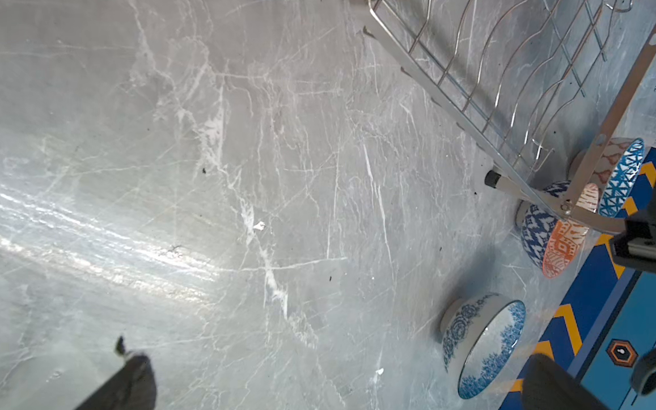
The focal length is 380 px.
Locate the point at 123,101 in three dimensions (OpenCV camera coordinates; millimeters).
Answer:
(-95, -46, 178)

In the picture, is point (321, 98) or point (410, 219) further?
point (410, 219)

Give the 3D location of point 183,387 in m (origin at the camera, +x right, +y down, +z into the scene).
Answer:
(-0.095, 0.111, 0.273)

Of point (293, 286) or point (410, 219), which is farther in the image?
point (410, 219)

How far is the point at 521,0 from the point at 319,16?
0.695ft

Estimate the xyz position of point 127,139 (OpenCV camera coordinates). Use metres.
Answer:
(-0.096, -0.031, 0.186)

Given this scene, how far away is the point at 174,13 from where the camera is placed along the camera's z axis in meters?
0.173

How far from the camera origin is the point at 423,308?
1.398ft

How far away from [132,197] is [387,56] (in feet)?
0.578

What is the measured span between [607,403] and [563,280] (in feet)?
0.713

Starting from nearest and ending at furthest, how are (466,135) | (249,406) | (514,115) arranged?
(249,406) → (466,135) → (514,115)

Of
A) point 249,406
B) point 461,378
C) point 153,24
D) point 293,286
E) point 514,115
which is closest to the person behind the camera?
point 153,24

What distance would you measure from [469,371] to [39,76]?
45.1cm

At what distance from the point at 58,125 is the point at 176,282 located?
104 mm

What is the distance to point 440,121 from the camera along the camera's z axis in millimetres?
315

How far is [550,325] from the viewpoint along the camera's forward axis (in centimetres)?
79.8

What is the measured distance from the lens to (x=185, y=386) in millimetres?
274

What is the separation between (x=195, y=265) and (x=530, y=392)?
0.191 m

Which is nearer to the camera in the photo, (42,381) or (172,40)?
(172,40)

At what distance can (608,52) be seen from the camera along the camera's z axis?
452 mm

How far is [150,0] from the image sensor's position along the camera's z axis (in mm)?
166

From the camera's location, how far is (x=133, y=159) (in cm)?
19.1

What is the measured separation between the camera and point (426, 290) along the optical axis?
0.412m
